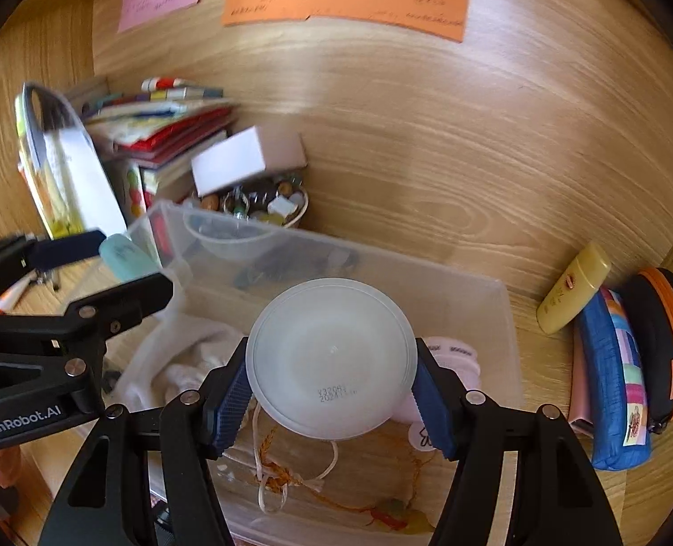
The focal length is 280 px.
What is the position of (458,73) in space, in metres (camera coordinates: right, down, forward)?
(0.092, -0.149, 0.151)

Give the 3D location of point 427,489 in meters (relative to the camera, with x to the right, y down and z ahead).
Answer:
(0.058, 0.135, 0.126)

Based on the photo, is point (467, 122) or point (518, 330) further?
point (518, 330)

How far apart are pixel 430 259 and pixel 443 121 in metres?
0.14

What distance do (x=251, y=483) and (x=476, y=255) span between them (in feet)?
0.88

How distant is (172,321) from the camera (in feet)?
0.47

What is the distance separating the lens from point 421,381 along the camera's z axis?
0.300 ft

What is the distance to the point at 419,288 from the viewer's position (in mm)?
171

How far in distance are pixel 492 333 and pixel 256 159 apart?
190 mm

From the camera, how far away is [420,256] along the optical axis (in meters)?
0.27

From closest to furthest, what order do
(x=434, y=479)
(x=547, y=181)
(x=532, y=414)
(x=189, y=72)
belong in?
1. (x=532, y=414)
2. (x=434, y=479)
3. (x=547, y=181)
4. (x=189, y=72)

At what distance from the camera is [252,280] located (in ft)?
0.72

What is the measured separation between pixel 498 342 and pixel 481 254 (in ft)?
0.45

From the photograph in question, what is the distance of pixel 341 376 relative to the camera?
91 mm

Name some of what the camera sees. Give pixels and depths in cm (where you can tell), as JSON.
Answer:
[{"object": "yellow tube", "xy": [571, 286]}, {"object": "round translucent white container", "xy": [330, 358], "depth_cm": 9.5}]

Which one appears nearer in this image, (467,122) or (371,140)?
(467,122)

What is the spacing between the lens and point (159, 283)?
10.5 centimetres

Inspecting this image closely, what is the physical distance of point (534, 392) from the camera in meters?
0.17
